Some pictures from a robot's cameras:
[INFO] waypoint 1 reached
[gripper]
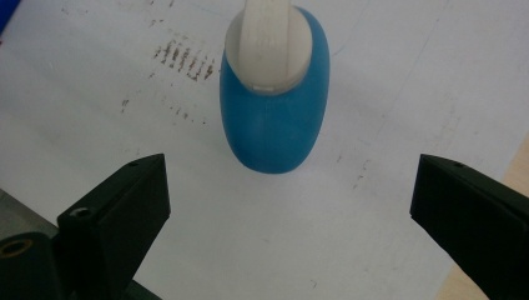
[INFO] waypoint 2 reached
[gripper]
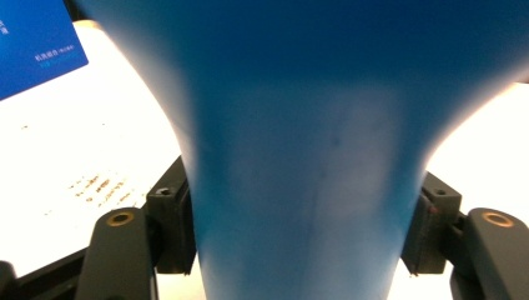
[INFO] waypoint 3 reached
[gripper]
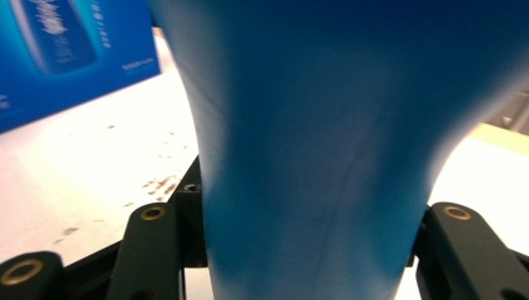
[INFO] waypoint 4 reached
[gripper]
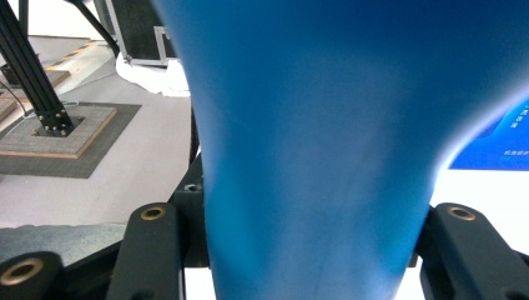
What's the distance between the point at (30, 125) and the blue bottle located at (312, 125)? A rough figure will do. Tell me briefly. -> Close to 193 centimetres.
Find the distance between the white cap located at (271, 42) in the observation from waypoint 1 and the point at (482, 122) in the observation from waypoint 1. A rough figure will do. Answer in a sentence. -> That's roughly 27 centimetres.
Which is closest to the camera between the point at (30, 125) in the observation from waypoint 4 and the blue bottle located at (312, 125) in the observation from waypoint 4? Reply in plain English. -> Should be the blue bottle located at (312, 125) in the observation from waypoint 4.
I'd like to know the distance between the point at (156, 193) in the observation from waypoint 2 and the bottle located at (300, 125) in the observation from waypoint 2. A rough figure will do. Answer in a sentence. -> My estimate is 5 centimetres.
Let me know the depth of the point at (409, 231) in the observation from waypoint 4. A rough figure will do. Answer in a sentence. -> The camera is 7 centimetres from the point at (409, 231) in the observation from waypoint 4.
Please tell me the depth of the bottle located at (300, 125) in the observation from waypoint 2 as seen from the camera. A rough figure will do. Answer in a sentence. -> That's 4 centimetres.
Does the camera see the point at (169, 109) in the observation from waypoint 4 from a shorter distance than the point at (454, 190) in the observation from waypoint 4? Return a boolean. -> false
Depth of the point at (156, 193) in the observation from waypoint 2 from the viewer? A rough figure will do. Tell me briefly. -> Close to 7 centimetres.
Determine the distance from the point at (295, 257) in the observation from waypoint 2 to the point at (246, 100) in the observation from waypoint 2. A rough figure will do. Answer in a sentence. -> I get 4 centimetres.
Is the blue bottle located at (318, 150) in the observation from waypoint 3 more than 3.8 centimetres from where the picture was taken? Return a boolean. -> true
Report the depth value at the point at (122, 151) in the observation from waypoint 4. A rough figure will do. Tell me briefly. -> Maybe 132 centimetres.
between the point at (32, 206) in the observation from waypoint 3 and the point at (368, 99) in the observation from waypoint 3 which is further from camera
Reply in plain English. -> Looks like the point at (32, 206) in the observation from waypoint 3.
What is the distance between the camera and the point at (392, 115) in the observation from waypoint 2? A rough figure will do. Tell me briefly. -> Approximately 4 centimetres.
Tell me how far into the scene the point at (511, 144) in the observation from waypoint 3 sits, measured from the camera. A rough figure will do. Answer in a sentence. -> The depth is 31 centimetres.
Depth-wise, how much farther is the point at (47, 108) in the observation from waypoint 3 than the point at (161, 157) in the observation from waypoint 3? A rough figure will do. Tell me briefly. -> Looks like 5 centimetres.
